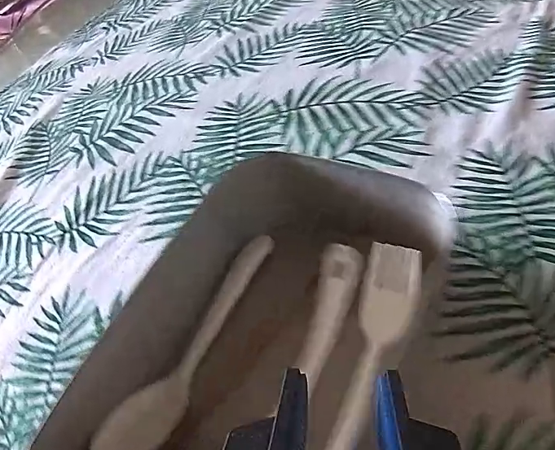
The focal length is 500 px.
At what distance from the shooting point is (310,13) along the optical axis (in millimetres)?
497

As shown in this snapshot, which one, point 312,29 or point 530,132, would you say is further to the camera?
point 312,29

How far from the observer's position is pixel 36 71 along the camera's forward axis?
0.60 m

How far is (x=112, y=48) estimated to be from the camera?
572 mm

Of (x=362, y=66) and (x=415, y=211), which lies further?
(x=362, y=66)

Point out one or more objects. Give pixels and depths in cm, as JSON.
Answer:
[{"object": "fork", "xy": [385, 301], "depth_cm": 23.5}, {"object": "tray", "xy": [214, 237], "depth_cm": 26.2}, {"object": "spoon", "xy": [144, 422], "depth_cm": 22.0}, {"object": "spatula", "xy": [331, 291], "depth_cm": 24.8}]

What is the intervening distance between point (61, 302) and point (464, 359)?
0.812 ft

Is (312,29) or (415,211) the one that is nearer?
(415,211)

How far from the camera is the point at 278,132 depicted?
1.187 ft

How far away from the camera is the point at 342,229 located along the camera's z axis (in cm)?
27.0

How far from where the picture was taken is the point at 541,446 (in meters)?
0.18

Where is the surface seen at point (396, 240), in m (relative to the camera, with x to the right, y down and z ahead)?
(0.060, 0.008, 0.247)

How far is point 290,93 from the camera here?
39.8 centimetres

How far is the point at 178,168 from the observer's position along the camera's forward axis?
368mm

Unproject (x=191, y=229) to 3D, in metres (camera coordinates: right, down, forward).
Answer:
(-0.043, 0.002, 0.248)

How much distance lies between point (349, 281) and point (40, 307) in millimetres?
208

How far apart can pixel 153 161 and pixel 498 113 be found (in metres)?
0.26

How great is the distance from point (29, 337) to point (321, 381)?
0.645 feet
